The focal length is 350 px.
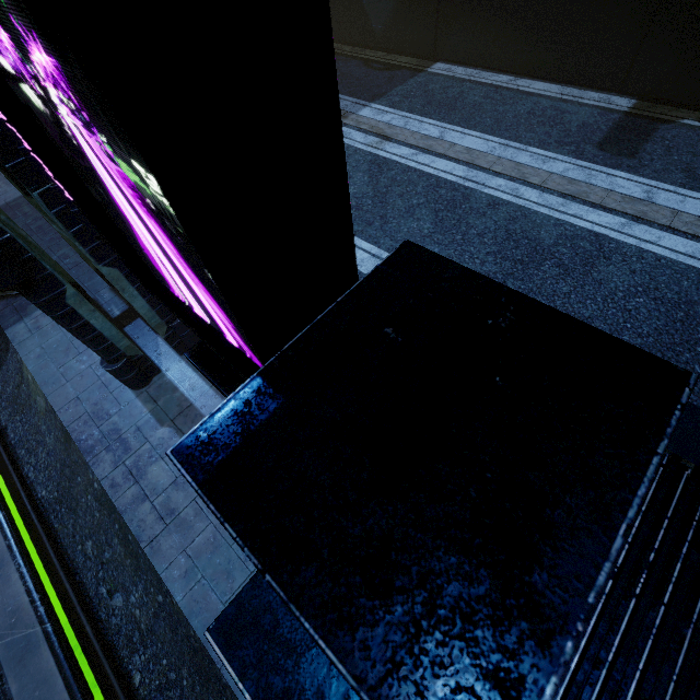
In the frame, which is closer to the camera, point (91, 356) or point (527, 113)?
point (91, 356)

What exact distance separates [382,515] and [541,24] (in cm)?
1405

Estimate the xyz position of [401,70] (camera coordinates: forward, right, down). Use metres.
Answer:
(12.00, 1.78, -9.58)

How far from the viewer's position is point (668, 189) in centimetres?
724

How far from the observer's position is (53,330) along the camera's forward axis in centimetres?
670

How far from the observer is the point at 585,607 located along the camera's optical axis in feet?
2.31

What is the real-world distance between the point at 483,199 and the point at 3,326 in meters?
10.2

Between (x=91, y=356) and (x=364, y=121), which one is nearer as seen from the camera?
(x=91, y=356)

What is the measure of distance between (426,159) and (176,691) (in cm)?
1081

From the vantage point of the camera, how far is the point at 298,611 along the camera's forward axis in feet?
2.44

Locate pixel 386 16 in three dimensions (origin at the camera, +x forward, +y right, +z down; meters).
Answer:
(12.38, 1.30, -11.78)

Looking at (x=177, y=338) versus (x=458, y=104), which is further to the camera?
(x=458, y=104)

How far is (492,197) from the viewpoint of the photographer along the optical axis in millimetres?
7660

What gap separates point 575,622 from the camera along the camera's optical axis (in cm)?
69

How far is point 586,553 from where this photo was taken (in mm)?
751

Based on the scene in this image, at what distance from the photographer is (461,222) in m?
7.30

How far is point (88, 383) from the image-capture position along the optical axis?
593 cm

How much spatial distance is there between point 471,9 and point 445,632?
15.1 metres

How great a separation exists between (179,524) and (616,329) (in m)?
6.97

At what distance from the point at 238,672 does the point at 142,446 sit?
4.99 metres

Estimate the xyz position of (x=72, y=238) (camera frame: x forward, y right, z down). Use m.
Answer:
(3.98, -3.15, -1.26)

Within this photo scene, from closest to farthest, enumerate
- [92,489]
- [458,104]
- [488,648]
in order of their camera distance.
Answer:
[488,648]
[92,489]
[458,104]

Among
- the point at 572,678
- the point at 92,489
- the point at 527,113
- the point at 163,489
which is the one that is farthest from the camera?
the point at 527,113
